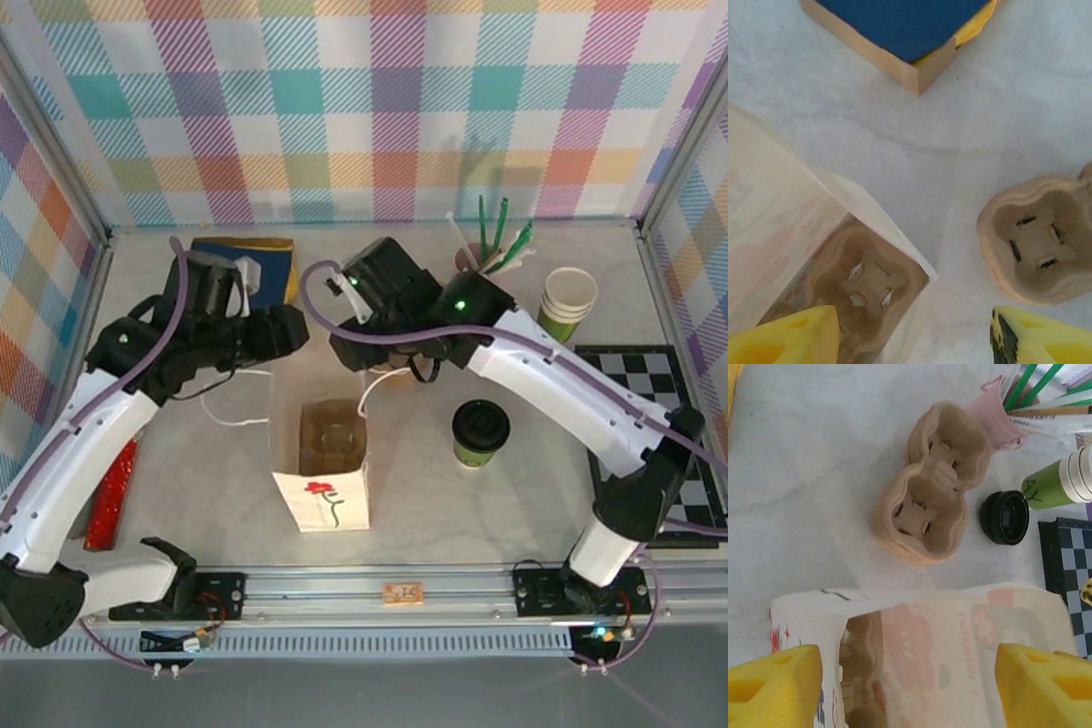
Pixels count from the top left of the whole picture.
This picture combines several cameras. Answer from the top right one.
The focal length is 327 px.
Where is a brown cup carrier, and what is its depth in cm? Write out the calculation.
Pixel: (858, 285)
Opposite edges: (806, 282), (888, 338)
Size in the image = sqrt((888 - 806)**2 + (338 - 282)**2) = 99 px
Physical size ~ 9.5 cm
Distance = focal length * physical size / size in the image = 327 * 9.5 / 99 = 31.4 cm
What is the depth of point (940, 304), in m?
0.35
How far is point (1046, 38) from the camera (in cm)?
41.8
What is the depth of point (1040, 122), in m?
0.39
